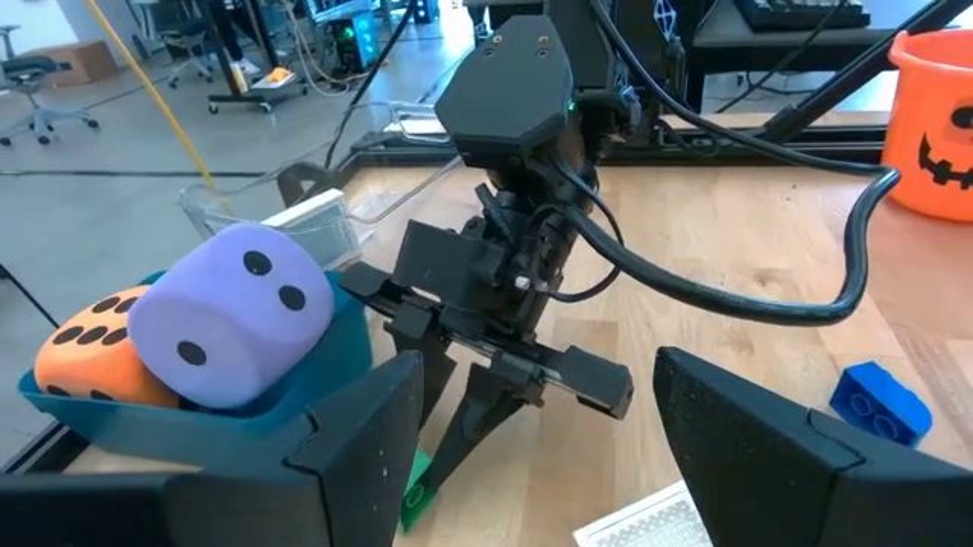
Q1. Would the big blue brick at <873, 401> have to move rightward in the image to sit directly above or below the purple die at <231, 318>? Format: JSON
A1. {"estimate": "no"}

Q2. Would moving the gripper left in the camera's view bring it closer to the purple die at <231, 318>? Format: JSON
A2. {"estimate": "yes"}

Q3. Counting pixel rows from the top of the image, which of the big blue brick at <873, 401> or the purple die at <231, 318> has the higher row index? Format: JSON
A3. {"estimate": "the big blue brick"}

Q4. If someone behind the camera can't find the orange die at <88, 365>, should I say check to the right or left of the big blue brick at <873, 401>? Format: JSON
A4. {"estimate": "left"}

